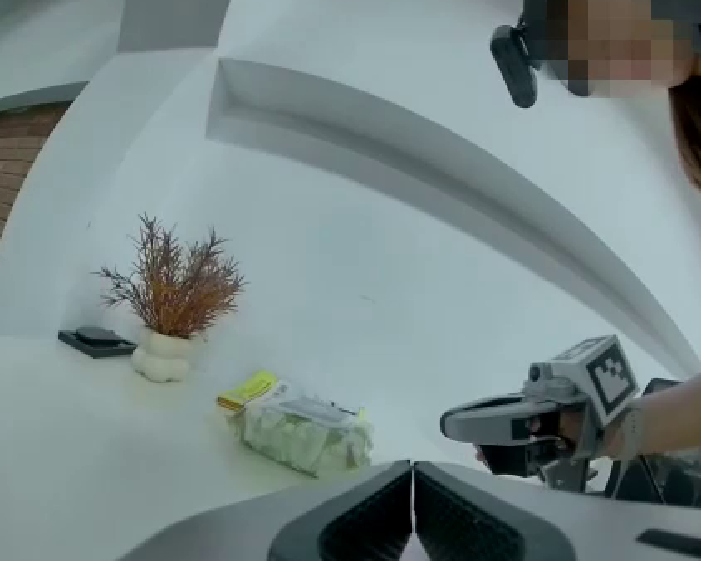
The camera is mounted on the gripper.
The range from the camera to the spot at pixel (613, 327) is 68.4 cm.
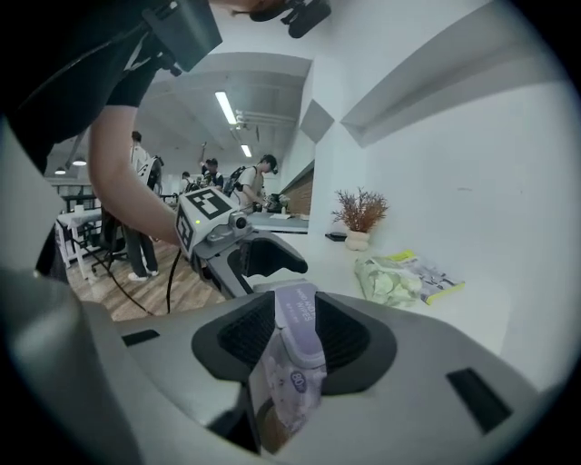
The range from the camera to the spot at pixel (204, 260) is 14.7 cm.
